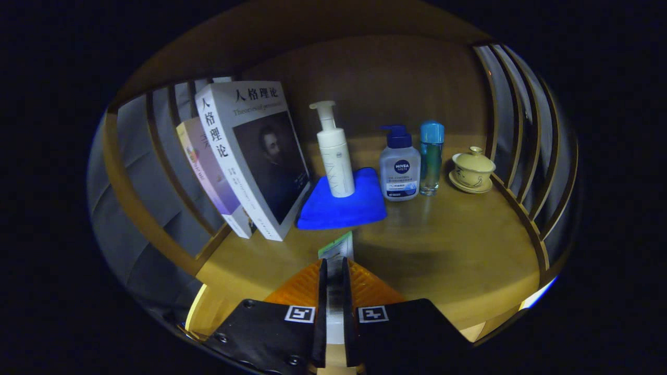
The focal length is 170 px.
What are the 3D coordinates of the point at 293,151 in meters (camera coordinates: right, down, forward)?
(-0.079, -0.088, 0.287)

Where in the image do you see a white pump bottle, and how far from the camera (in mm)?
(334, 153), 249 mm

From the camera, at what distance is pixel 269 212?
0.222 metres

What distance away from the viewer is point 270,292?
0.169 m

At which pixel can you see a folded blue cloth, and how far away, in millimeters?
(341,205), 261 millimeters

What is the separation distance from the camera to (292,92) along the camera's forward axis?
28.3 cm

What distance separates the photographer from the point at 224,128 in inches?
5.64

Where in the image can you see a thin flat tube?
[337,250]

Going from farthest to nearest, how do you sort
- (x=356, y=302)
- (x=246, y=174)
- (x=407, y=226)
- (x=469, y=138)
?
(x=469, y=138), (x=407, y=226), (x=246, y=174), (x=356, y=302)

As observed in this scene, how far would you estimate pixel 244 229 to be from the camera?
0.251 metres

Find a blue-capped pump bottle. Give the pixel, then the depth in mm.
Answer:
(399, 166), 236 mm

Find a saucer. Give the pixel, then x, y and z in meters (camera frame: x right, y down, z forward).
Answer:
[479, 190], at (0.256, -0.008, 0.228)

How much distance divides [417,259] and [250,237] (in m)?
0.262

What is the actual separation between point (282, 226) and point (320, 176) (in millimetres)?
184

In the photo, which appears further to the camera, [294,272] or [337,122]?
[337,122]

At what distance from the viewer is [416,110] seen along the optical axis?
0.860 ft

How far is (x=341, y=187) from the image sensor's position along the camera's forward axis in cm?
27.8

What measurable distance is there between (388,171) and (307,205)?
0.460ft

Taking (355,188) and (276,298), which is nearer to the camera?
(276,298)

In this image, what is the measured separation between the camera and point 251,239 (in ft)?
0.844

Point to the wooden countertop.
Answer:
(453,245)

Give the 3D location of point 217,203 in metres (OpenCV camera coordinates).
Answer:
(-0.185, 0.017, 0.215)

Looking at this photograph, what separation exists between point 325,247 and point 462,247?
18.4cm
